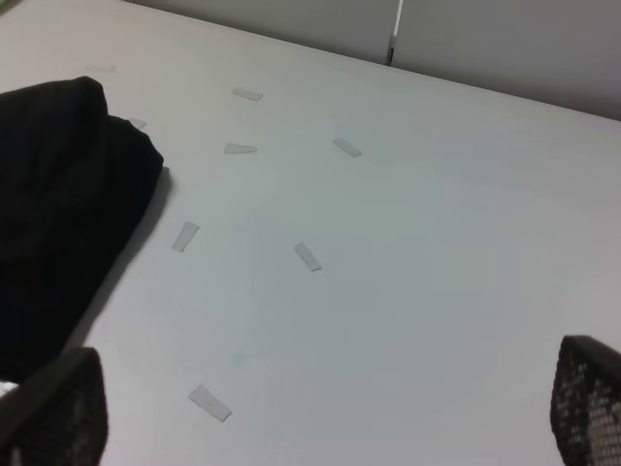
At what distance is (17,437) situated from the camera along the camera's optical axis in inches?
3.45

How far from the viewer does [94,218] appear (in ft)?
1.369

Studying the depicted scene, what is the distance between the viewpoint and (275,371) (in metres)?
0.383

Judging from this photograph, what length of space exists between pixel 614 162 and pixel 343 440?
0.395 m

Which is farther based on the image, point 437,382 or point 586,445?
point 437,382

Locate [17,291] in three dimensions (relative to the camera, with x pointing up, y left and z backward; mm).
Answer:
(-34, 182, -370)

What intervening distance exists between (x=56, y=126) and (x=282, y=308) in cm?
21.2

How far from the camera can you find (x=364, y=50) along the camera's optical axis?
2.165 ft

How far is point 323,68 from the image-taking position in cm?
64.0

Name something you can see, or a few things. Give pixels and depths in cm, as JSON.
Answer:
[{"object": "shirt", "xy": [67, 194], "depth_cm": 41.3}]

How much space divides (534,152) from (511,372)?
0.253m

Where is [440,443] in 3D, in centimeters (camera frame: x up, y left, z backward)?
(-12.7, -8.1, -36.2)

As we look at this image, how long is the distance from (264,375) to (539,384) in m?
0.185

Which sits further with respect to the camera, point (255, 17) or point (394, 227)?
point (255, 17)

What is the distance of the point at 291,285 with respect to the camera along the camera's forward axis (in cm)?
43.2

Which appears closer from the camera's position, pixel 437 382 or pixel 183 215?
pixel 437 382

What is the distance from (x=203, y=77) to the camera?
61.0cm

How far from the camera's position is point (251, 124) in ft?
1.847
